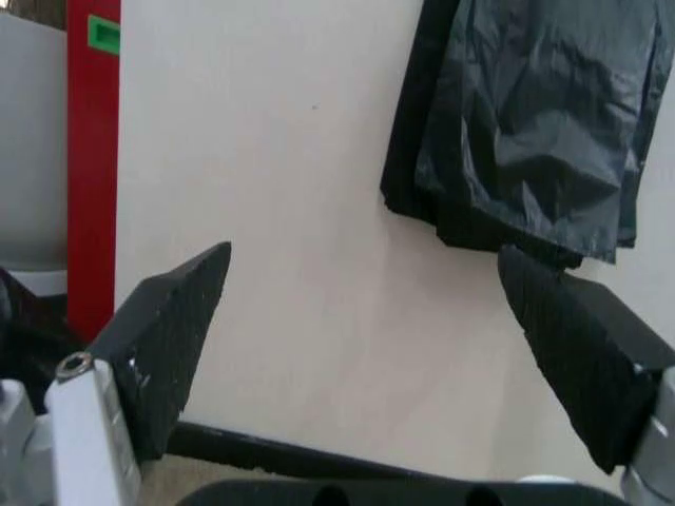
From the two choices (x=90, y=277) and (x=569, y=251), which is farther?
(x=90, y=277)

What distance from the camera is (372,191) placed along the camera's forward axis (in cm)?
52.1

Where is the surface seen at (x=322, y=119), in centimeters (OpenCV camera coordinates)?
(-2.3, -14.9, 49.5)

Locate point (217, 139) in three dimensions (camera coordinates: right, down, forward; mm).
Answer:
(-175, -129, 498)

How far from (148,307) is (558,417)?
731mm

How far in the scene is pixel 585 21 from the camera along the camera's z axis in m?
0.415

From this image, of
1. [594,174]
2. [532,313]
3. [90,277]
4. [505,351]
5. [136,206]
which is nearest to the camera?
[532,313]

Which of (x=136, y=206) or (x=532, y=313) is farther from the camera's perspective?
(x=136, y=206)

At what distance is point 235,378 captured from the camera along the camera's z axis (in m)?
0.588

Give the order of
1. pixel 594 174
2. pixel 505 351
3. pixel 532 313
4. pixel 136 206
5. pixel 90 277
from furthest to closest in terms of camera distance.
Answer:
pixel 90 277
pixel 505 351
pixel 136 206
pixel 594 174
pixel 532 313

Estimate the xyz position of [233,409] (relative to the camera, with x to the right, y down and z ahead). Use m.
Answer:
(-0.184, 0.201, 0.602)

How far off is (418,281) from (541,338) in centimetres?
46.1

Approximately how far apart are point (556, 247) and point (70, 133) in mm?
824

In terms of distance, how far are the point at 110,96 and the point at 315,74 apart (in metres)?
0.395

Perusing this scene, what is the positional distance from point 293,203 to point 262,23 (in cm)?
19.1

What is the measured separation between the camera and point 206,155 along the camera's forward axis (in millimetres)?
503

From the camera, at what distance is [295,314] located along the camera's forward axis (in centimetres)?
56.4

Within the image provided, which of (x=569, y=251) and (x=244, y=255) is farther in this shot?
(x=244, y=255)

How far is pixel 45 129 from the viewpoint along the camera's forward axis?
66.7cm

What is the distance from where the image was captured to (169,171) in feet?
1.665

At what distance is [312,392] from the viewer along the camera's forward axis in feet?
1.963

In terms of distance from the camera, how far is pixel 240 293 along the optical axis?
554mm
